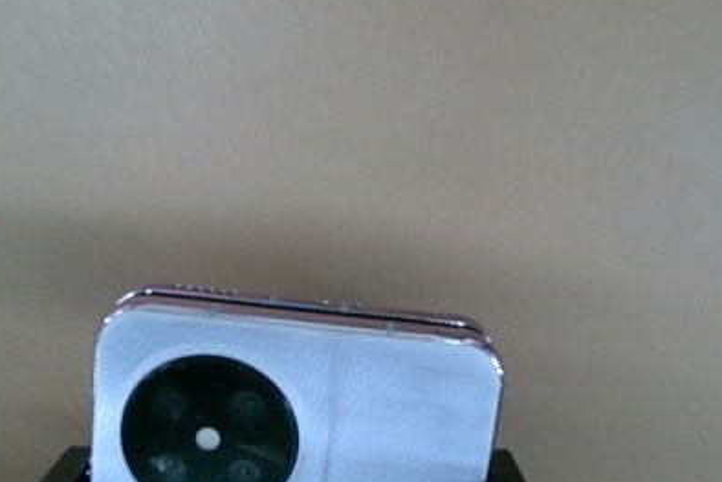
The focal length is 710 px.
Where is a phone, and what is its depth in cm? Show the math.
Location: (294, 451)
Endpoints: (93, 459), (485, 474)
Apparent size = sqrt((485 - 93)^2 + (474 - 459)^2) = 392 px
True size: about 7.4 cm
Distance from the camera = focal length * true size / apparent size = 710 * 7.4 / 392 = 13.4 cm
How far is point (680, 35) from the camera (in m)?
0.240
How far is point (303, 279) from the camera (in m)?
0.233
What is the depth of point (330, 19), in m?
0.224
